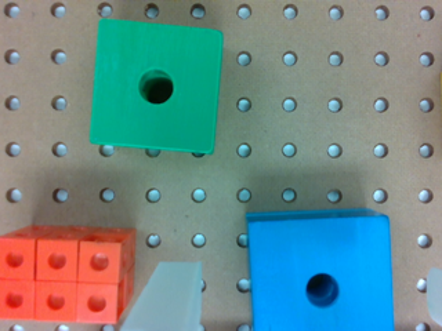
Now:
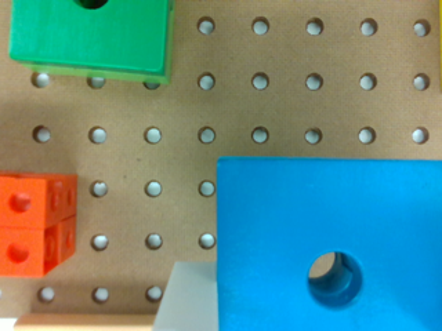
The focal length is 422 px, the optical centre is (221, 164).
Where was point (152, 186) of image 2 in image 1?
[197, 238]
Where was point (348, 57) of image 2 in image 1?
[364, 130]
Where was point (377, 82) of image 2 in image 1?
[388, 150]
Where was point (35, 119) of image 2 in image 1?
[102, 182]
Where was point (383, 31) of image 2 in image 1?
[393, 108]
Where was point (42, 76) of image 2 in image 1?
[107, 146]
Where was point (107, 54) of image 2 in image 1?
[168, 139]
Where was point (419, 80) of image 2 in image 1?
[424, 149]
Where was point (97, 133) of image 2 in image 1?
[152, 193]
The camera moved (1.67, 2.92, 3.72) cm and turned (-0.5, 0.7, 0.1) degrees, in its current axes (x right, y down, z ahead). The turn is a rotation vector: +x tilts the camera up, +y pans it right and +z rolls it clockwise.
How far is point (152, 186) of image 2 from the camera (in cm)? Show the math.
In image 1: (197, 238)
Lens distortion: small
With the camera's turn undone = (197, 238) rotated by (0.5, -0.7, -0.1) degrees = (192, 234)
Disparity in y = 234 - 186 = 48 px
Pixels from centre = 234 - 164 = 70 px
Depth = (focal length · move down - pixels from centre · move ahead) / disparity = (422 · 2.92 - 70 · 3.72) / 48 = (1232.24 - 260.4) / 48 = 971.84 / 48 = 20.2 cm
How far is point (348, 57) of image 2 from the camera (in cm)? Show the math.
In image 1: (364, 130)
Lens distortion: small
With the camera's turn undone = (364, 130) rotated by (0.5, -0.7, -0.1) degrees = (358, 126)
Disparity in y = 126 - 57 = 69 px
Pixels from centre = 126 - 164 = -38 px
Depth = (focal length · move down - pixels from centre · move ahead) / disparity = (422 · 2.92 - (-38) · 3.72) / 69 = (1232.24 - (-141.36)) / 69 = 1373.6 / 69 = 19.9 cm
